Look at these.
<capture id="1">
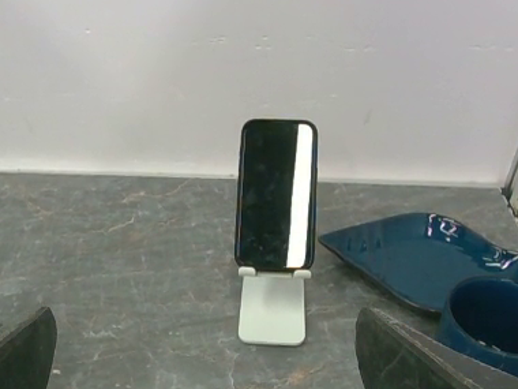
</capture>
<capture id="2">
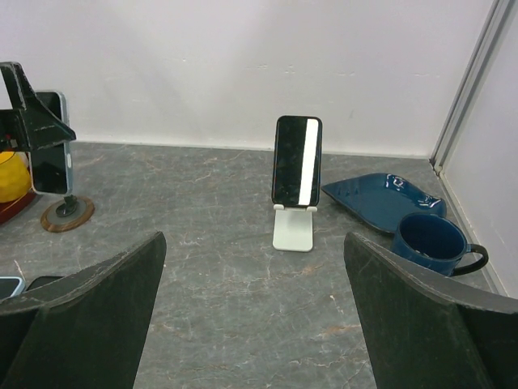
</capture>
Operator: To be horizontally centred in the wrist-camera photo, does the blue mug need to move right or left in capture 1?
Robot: left
